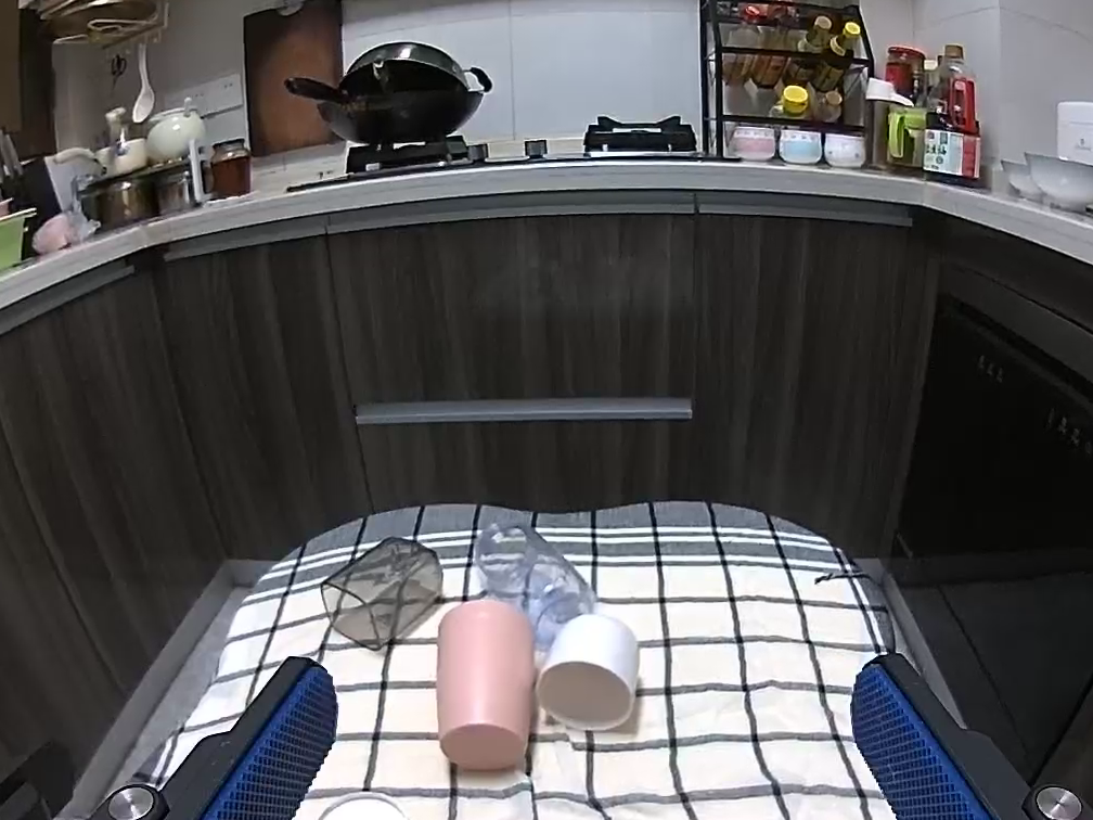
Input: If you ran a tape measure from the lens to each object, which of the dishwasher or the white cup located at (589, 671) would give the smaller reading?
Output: The white cup.
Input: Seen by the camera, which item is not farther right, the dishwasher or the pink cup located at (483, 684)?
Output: The pink cup.
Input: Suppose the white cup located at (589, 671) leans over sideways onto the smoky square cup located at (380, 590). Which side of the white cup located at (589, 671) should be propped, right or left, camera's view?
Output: Left.
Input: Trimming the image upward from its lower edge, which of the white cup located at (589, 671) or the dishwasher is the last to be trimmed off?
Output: The dishwasher.
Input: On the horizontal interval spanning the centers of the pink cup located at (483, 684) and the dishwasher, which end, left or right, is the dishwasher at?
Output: Right.
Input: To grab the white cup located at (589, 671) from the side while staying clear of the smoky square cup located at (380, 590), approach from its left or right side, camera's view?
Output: Right.
